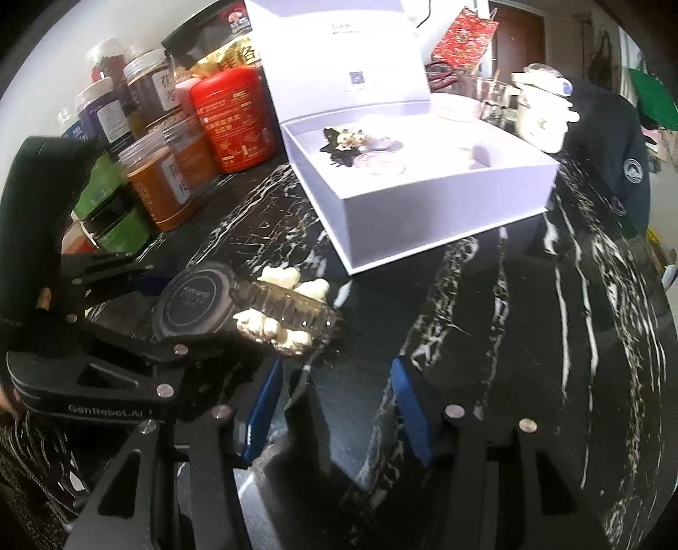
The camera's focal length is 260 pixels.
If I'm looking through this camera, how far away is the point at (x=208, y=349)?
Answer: 0.119 metres.
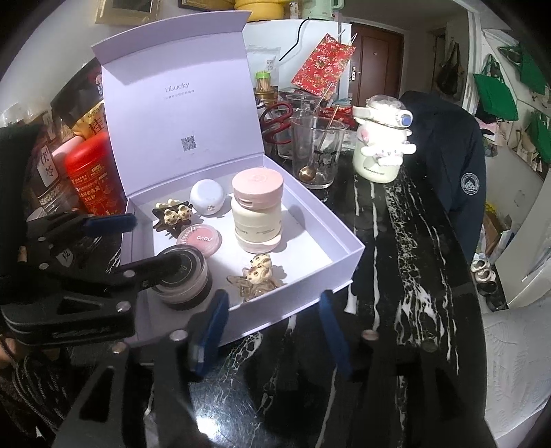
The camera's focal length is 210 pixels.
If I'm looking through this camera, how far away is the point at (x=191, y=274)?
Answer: 0.194 metres.
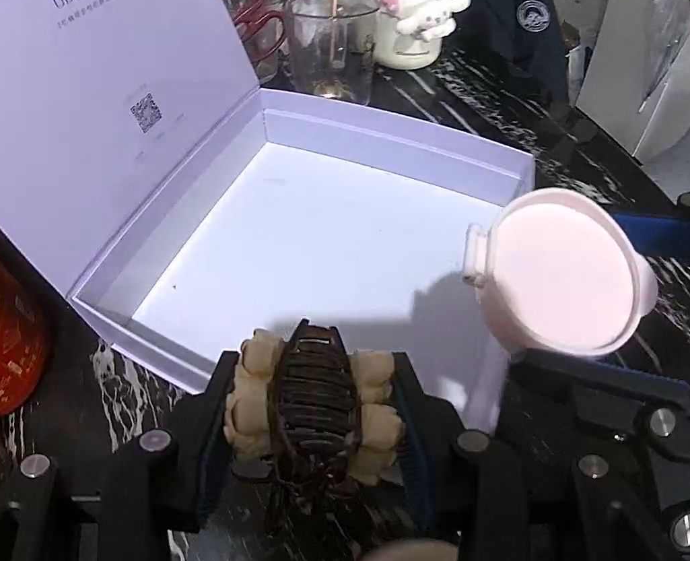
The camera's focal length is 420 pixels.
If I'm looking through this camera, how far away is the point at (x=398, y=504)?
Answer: 0.196 metres.
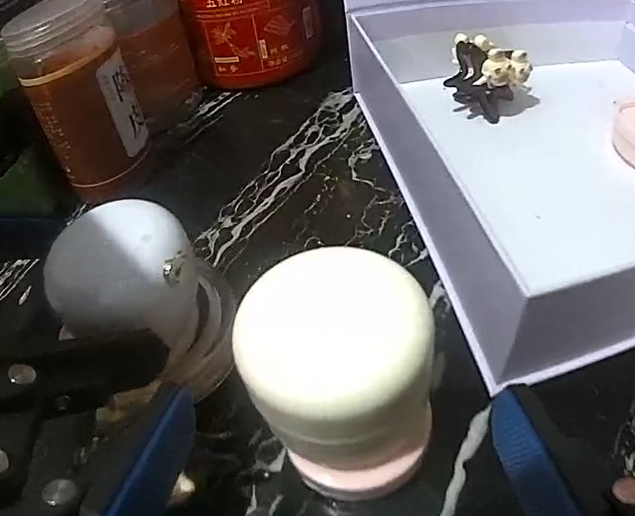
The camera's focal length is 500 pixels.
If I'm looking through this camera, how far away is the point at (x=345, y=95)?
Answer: 0.325 metres.
